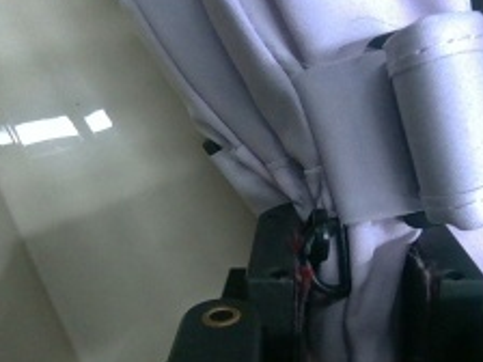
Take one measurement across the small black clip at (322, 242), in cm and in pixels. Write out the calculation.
Real size ≈ 1.6 cm
Endpoints: (319, 209), (329, 295)
Apparent size = sqrt((329 - 319)^2 + (295 - 209)^2) = 87 px
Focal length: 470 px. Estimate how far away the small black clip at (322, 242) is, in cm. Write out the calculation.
Distance from the camera = focal length * real size / apparent size = 470 * 1.6 / 87 = 8.6 cm
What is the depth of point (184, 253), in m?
0.157
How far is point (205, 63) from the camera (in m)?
0.090
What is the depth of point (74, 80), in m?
0.151
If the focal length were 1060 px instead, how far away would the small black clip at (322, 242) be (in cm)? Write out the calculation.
Distance from the camera = focal length * real size / apparent size = 1060 * 1.6 / 87 = 19.5 cm
